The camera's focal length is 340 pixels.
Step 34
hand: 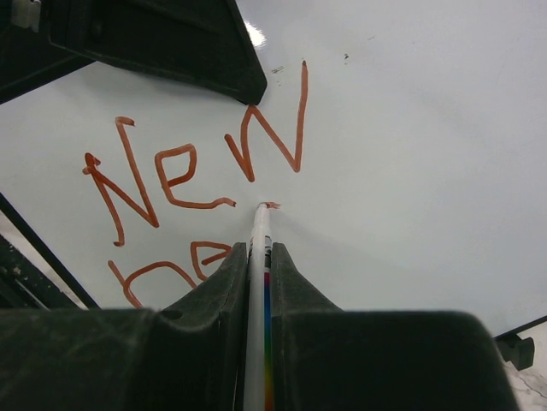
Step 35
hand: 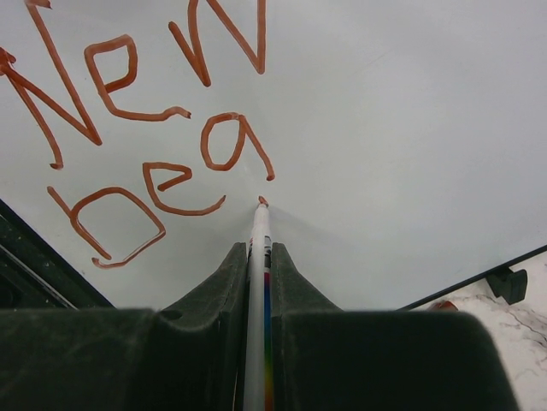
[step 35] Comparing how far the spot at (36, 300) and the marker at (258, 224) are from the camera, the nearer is the marker at (258, 224).
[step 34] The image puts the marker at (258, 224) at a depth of 16.4 cm.
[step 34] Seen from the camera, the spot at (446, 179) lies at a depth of 20.2 cm.
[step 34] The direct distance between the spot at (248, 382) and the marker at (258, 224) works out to 8.6 cm.
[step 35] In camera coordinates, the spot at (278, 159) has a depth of 17.8 cm.
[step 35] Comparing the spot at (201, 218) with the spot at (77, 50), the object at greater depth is the spot at (201, 218).
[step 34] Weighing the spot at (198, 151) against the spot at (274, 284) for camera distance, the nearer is the spot at (274, 284).
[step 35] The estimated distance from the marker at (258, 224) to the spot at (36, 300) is 28.5 cm.
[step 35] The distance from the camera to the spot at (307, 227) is 20.3 cm.
